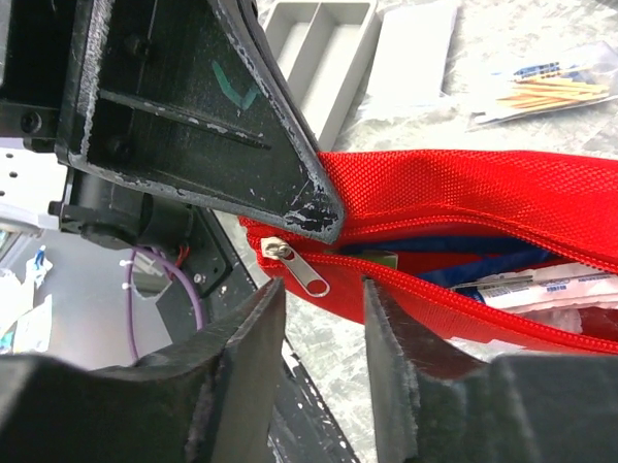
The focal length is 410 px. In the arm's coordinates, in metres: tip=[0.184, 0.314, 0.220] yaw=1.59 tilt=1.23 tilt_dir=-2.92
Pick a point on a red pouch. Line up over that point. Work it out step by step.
Red pouch: at (588, 209)
Where the gripper would land: (330, 290)
Gap right in the picture ~ 0.086 m
Gap up in the picture ~ 0.013 m
Picture right, in the arm's axes = (cos(yaw), sin(yaw)) = (cos(1.59), sin(1.59)) = (-0.019, 1.000)
Picture up, in the arm's axes = (-sin(yaw), cos(yaw)) = (-1.000, -0.019)
Move = gap right * picture right + gap up * picture up = 0.086 * (-0.019, 1.000) + 0.013 * (-1.000, -0.019) = (-0.015, 0.086) m
Target = tip + move = (0.184, 0.314) + (-0.015, 0.086) = (0.169, 0.400) m
Distance to move = sqrt((-0.015)**2 + 0.086**2) = 0.087 m
Already lined up (within 0.02 m)? 0.087 >= 0.02, so no
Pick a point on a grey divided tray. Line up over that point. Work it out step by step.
Grey divided tray: at (322, 38)
Where the gripper would land: (330, 290)
Gap right in the picture ~ -0.119 m
Gap up in the picture ~ 0.317 m
Picture right, in the arm's axes = (cos(yaw), sin(yaw)) = (cos(1.59), sin(1.59)) = (-0.019, 1.000)
Picture up, in the arm's axes = (-sin(yaw), cos(yaw)) = (-1.000, -0.019)
Move = gap right * picture right + gap up * picture up = -0.119 * (-0.019, 1.000) + 0.317 * (-1.000, -0.019) = (-0.315, -0.125) m
Target = tip + move = (0.184, 0.314) + (-0.315, -0.125) = (-0.131, 0.189) m
Distance to move = sqrt((-0.315)**2 + (-0.125)**2) = 0.339 m
Already lined up (within 0.02 m)? 0.339 >= 0.02, so no
